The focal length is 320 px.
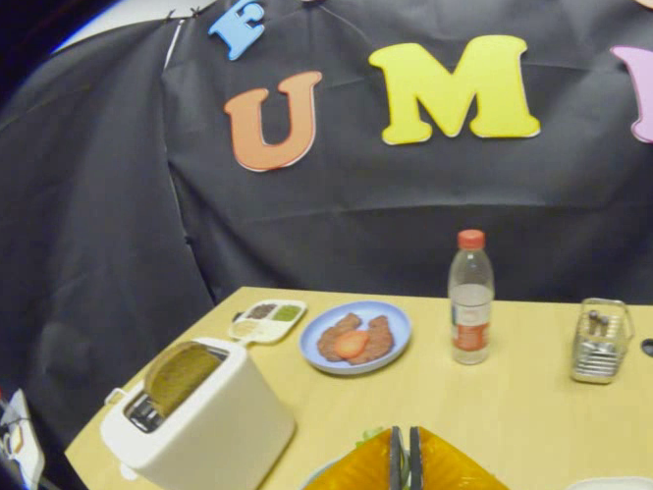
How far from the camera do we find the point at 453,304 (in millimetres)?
421

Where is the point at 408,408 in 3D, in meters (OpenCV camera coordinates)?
(0.101, 0.255, 0.369)

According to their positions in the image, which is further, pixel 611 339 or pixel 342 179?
pixel 342 179

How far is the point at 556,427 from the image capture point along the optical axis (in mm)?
248

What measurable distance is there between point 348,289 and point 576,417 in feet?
2.253

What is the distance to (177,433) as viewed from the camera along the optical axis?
21.8 cm

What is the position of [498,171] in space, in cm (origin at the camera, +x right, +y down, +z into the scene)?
(35.7, -20.0, 60.2)

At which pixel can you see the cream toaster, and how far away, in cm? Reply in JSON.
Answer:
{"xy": [208, 435], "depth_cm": 24.8}

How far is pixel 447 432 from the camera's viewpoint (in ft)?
1.005

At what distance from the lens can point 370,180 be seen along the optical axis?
75.6 cm

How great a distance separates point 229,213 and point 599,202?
39.59 inches

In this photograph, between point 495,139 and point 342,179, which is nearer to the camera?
point 495,139

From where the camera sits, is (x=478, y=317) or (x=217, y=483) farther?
(x=478, y=317)

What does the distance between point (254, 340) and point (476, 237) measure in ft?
1.610

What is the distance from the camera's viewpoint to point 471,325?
0.402 m

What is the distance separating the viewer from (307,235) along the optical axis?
88.1 cm

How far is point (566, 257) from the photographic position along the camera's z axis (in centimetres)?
57.2

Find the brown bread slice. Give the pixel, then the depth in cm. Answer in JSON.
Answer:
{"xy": [182, 376], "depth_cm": 27.0}

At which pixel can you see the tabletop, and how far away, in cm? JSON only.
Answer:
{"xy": [521, 405], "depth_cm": 31.0}

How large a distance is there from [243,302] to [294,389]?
1.510 ft
